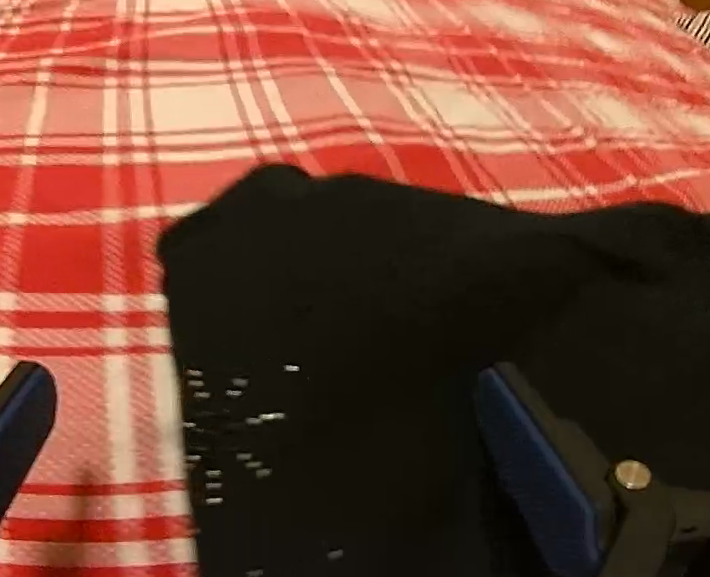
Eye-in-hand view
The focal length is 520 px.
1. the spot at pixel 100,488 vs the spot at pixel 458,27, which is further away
The spot at pixel 458,27.
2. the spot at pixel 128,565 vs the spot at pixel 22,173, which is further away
The spot at pixel 22,173.
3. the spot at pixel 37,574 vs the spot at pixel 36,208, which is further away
The spot at pixel 36,208.
